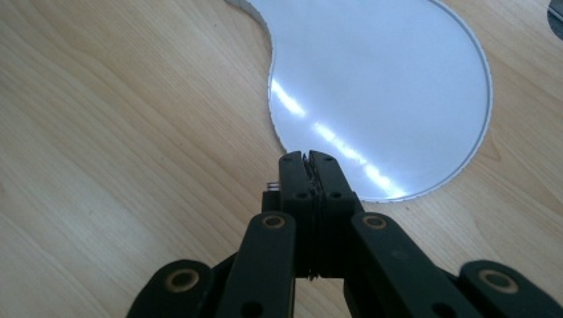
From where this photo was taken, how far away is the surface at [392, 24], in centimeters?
about 22.2 centimeters
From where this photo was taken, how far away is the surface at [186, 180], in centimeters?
about 22.8 centimeters
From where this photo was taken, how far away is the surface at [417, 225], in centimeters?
about 22.4 centimeters
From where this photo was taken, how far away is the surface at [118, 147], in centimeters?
about 23.1 centimeters
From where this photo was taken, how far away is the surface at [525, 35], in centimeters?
about 23.1 centimeters
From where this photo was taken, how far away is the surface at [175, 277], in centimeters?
about 5.5 centimeters
